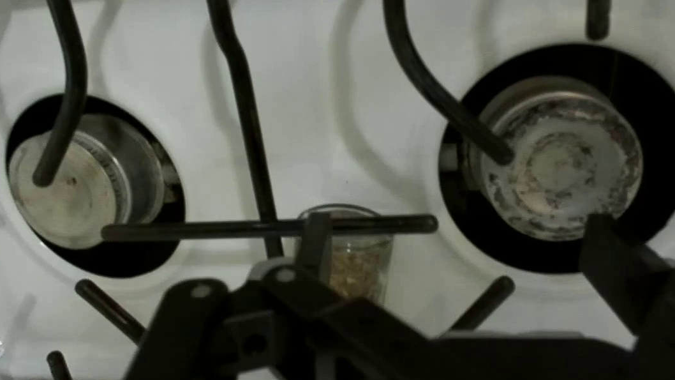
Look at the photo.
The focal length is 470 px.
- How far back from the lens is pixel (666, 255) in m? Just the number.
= 0.194
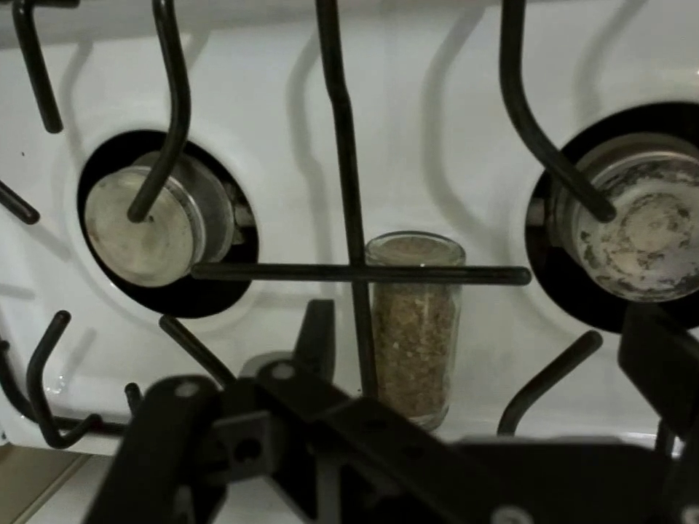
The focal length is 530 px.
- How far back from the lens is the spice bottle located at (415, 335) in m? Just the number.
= 0.222
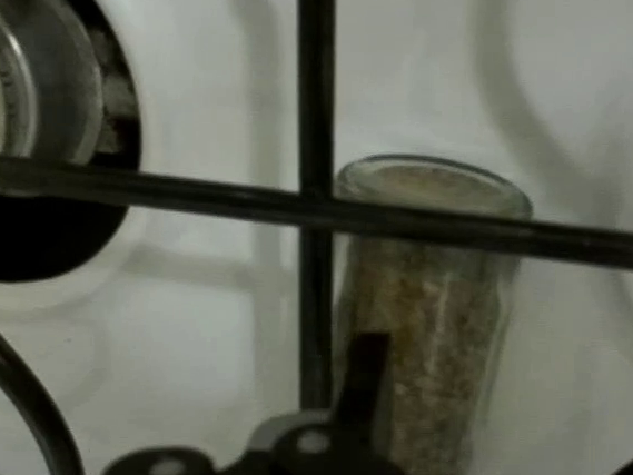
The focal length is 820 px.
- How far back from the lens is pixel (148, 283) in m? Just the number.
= 0.236
